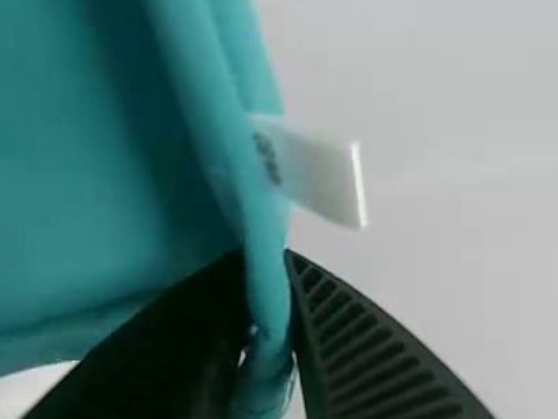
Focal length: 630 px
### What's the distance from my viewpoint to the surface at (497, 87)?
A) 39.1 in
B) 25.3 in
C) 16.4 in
B) 25.3 in

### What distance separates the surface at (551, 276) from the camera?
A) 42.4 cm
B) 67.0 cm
B) 67.0 cm

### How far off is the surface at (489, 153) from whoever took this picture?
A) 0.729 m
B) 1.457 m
A) 0.729 m

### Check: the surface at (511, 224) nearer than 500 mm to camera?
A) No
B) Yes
A) No

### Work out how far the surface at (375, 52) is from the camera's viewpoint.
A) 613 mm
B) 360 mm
A) 613 mm

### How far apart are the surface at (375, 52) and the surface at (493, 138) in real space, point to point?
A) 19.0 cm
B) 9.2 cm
A) 19.0 cm

